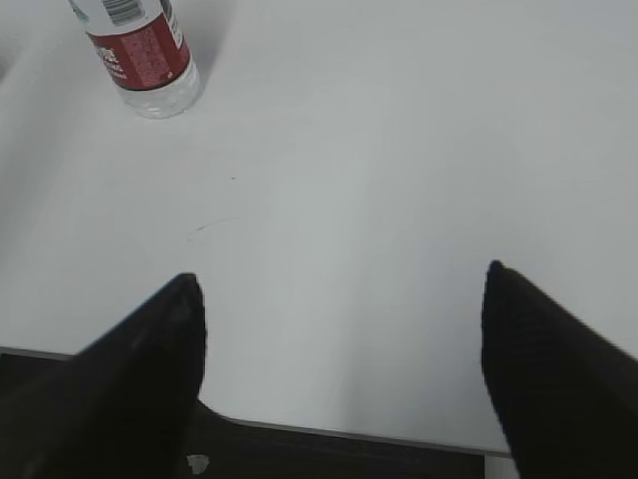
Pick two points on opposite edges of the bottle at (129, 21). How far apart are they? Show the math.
Real span ≈ 5.9 cm
Endpoints: (89, 39), (171, 4)
Span in the image = sqrt((171 - 89)^2 + (39 - 4)^2) = 89 px
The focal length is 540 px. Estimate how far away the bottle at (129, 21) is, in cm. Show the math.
Distance = focal length * real span / span in the image = 540 * 5.9 / 89 = 35.8 cm
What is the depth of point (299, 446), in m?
0.318
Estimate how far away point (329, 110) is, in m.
0.435
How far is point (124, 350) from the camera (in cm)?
8.6
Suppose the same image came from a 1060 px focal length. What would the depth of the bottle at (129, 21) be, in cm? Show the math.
Distance = focal length * real span / span in the image = 1060 * 5.9 / 89 = 70.3 cm
